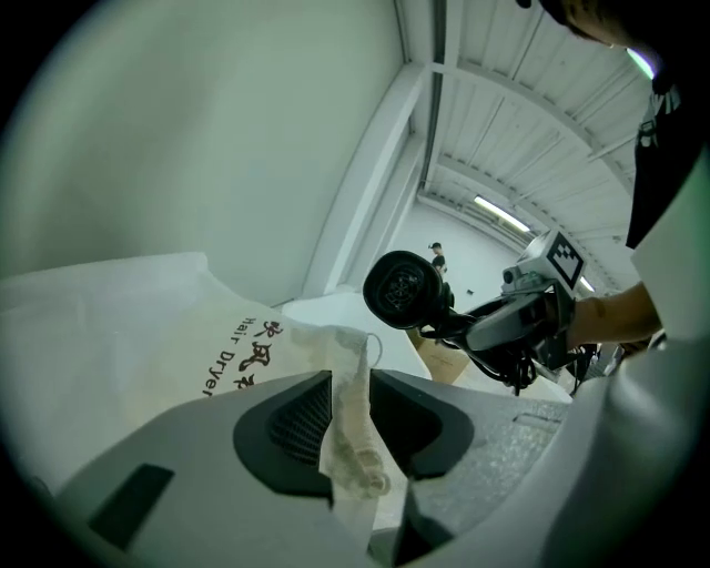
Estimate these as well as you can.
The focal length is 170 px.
What's the z-distance of the point at (417, 169) from the camera, in feet? Answer in JSON.
Answer:
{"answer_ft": 7.9}
how about the point at (427, 155), is it farther than 20 feet from the camera
Answer in JSON.
Answer:
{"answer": false}
What's the depth of the point at (505, 262) in this frame, in feet? Answer in JSON.
Answer:
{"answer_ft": 11.2}
Please report the distance between the lens and the point at (473, 284). Measure in feet. Answer in JSON.
Answer:
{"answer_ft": 12.3}
The point at (449, 244) vs the point at (394, 158): is the first one nearer the camera? Answer in JSON.
Answer:
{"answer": false}
